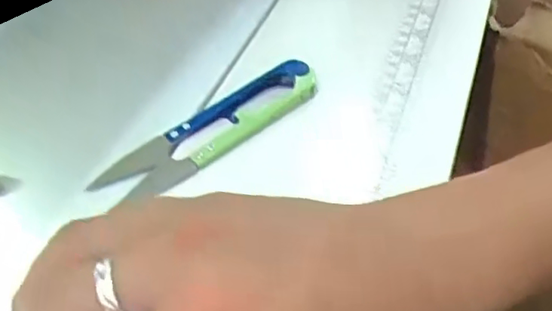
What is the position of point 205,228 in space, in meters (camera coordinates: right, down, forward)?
(-0.021, 0.021, 0.173)

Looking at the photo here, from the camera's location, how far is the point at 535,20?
1.510 feet

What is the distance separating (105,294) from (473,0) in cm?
46.7

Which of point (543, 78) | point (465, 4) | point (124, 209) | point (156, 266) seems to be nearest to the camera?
point (156, 266)

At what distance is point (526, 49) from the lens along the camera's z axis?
473 mm

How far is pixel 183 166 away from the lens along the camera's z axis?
0.860 feet

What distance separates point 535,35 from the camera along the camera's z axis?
1.544 feet

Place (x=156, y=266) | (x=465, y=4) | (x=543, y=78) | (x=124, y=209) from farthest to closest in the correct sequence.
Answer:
1. (x=465, y=4)
2. (x=543, y=78)
3. (x=124, y=209)
4. (x=156, y=266)

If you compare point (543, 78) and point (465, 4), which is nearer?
point (543, 78)

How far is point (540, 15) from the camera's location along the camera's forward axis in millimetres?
459

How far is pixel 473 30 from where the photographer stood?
58.2 cm

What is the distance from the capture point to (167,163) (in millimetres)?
262

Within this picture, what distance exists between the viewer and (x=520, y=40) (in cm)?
46.6

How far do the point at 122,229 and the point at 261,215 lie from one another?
43mm

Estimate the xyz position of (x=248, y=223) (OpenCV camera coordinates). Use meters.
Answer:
(-0.008, 0.020, 0.171)

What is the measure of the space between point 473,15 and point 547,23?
0.334 feet

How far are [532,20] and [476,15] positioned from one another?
0.110m

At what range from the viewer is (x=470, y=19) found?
56.0 cm

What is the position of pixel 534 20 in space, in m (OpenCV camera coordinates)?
(0.201, -0.105, 0.461)

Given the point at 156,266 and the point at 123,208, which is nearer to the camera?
the point at 156,266

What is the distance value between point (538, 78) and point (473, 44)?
15.5 centimetres
